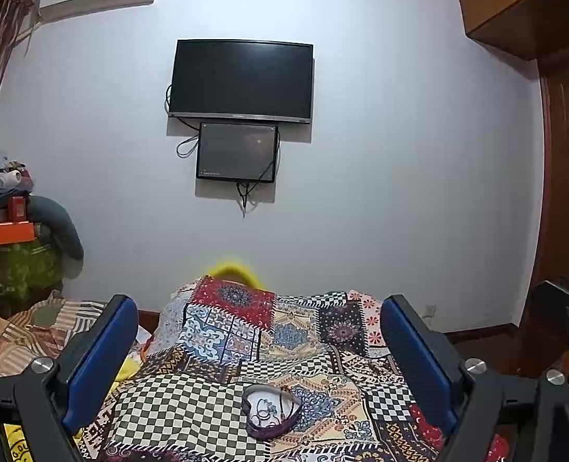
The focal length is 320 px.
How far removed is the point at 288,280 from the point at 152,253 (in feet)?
2.493

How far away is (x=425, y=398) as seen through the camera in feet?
0.339

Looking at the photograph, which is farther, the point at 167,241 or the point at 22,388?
the point at 167,241

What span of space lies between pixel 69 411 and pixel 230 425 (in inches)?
18.25

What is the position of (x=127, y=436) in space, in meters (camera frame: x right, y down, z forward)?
(-0.230, 0.320, 0.373)

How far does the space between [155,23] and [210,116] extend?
72.1 cm

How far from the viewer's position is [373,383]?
0.600 metres

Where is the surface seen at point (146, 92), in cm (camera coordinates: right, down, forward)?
(-74.3, -75.4, 151.8)

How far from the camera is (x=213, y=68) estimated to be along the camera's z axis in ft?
4.798

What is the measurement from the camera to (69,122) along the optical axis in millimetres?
1496

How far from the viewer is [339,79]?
1591 mm

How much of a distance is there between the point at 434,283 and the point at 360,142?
971 millimetres

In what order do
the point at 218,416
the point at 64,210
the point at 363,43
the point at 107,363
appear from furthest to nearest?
the point at 363,43
the point at 64,210
the point at 218,416
the point at 107,363

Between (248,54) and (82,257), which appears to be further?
(82,257)

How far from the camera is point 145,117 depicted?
5.052ft

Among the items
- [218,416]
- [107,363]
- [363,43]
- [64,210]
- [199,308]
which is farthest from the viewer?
[363,43]

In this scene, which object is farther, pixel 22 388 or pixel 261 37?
pixel 261 37

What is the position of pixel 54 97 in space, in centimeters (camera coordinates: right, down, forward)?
(-139.2, -79.8, 146.1)

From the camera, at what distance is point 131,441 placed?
36.4cm

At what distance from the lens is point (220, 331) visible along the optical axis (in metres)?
0.791

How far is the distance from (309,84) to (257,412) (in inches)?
58.73

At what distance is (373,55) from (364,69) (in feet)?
0.366

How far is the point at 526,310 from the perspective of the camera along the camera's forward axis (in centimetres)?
179.1
